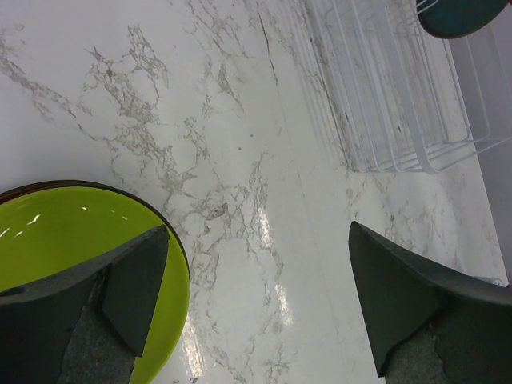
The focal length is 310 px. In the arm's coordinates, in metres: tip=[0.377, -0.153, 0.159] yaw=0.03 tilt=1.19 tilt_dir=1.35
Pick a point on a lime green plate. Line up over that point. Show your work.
Lime green plate: pixel (54, 228)
Going straight down, the gripper lands at: (177, 247)
Gap right in the picture: about -0.085 m
Gap up in the picture: about 0.011 m
Picture right, in the arm's axes = (cos(yaw), sin(yaw)) = (cos(0.03), sin(0.03)) = (1.000, 0.030)
Picture up, in the arm's axes = (-sin(yaw), cos(yaw)) = (-0.030, 1.000)
Move = gap right * picture right + gap up * picture up = -0.085 * (1.000, 0.030) + 0.011 * (-0.030, 1.000) = (-0.085, 0.008) m
New position = tip + move = (0.377, -0.153) + (-0.085, 0.008) = (0.292, -0.145) m
Length of the move = sqrt((-0.085)^2 + 0.008^2) = 0.085 m
Lined up before the move (within 0.02 m)? 0.085 >= 0.02, so no
